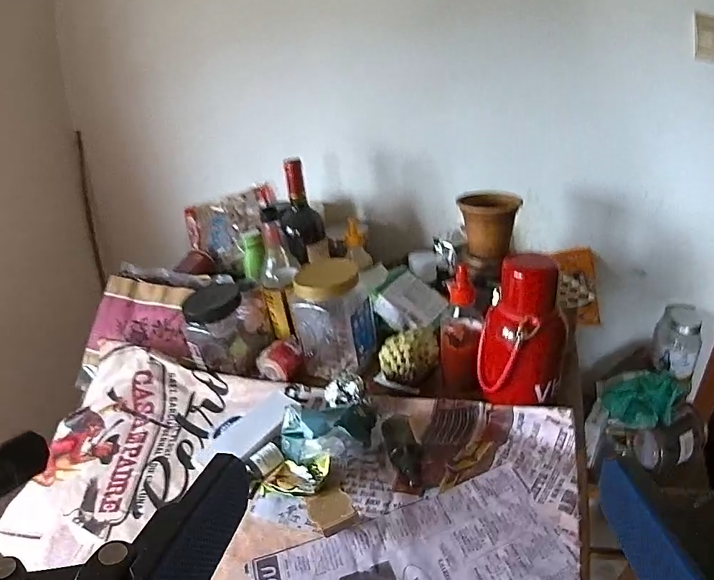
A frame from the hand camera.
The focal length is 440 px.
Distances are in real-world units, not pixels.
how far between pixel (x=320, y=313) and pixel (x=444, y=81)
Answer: 42.9 cm.
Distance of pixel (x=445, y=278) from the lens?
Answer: 75.1 cm.
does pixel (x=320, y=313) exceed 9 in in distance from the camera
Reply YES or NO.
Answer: YES.
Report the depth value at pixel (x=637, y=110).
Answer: 56.6 cm.
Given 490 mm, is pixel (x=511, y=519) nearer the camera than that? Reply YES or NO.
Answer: YES.
